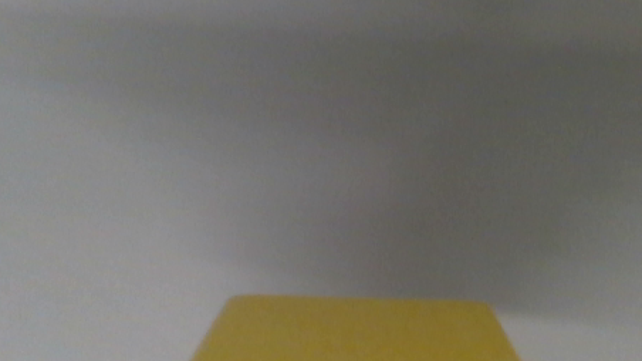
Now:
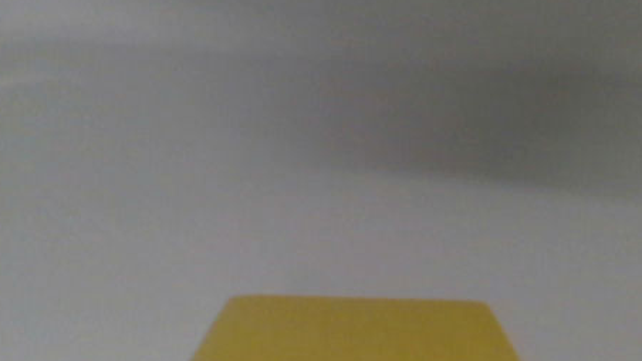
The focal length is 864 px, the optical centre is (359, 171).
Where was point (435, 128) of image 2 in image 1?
[451, 120]
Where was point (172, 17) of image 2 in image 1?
out of view
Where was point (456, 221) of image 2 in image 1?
[477, 235]
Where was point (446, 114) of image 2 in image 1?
[466, 102]
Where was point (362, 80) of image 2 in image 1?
[361, 59]
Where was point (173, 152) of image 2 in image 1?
[125, 149]
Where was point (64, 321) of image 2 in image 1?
out of view
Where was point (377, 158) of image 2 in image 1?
[379, 157]
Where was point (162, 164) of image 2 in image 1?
[110, 164]
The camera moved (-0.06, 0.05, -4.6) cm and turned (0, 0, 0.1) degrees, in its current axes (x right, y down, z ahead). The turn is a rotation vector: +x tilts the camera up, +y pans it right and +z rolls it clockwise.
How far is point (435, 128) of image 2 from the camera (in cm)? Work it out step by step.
Same point in image 1: (451, 120)
Lens distortion: small
With the camera's turn undone = (451, 120) rotated by (0, 0, -0.1) degrees = (451, 120)
Disparity in x = 451 - 435 = 16 px
Pixels from centre = 451 - 359 = 92 px
Depth = (focal length × move right - pixels from centre × move ahead) / disparity = (864 × (-0.06) - 92 × (-4.6)) / 16 = (-51.84 - (-423.2)) / 16 = 371.36 / 16 = 23.2 cm
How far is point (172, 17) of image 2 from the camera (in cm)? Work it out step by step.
Same point in image 1: out of view, so can't triangulate
Depth ≈ 22.7 cm
